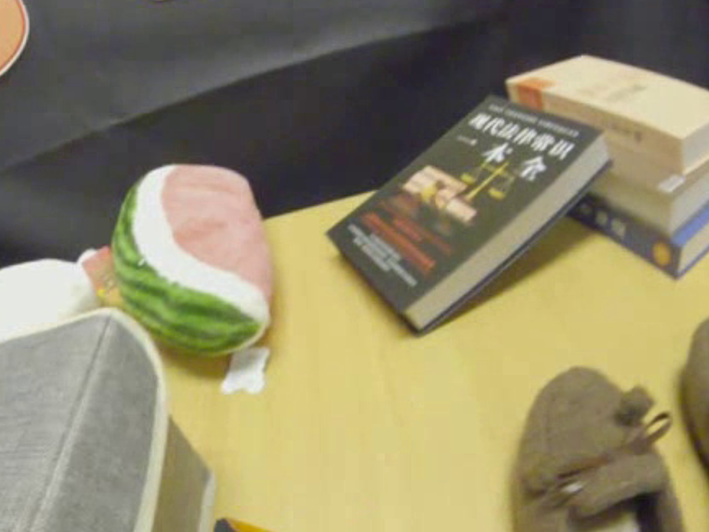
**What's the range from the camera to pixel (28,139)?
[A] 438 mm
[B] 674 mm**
[B] 674 mm

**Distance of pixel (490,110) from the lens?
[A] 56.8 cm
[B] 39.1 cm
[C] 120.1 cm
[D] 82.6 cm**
[A] 56.8 cm

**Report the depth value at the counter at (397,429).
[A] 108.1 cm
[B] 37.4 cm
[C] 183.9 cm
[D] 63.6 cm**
[B] 37.4 cm

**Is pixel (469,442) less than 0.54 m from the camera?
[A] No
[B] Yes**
[B] Yes

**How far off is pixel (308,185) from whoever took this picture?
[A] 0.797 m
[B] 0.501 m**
[A] 0.797 m

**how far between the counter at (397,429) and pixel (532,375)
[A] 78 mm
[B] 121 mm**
[B] 121 mm

